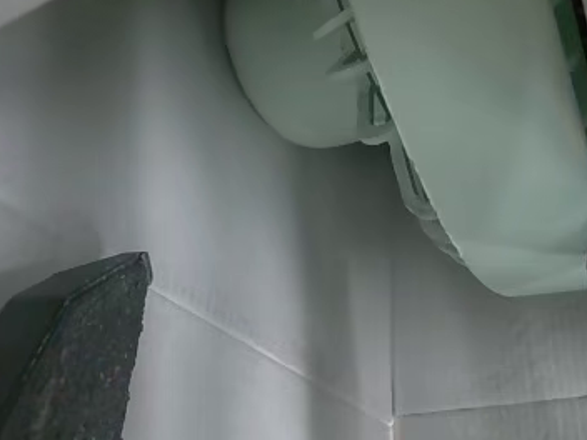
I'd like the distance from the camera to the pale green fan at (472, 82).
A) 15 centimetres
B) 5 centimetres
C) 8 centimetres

C

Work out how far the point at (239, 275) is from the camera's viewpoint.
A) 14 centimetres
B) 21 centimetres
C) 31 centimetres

A

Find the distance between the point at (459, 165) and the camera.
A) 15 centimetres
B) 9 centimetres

B

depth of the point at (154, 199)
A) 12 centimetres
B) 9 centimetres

A

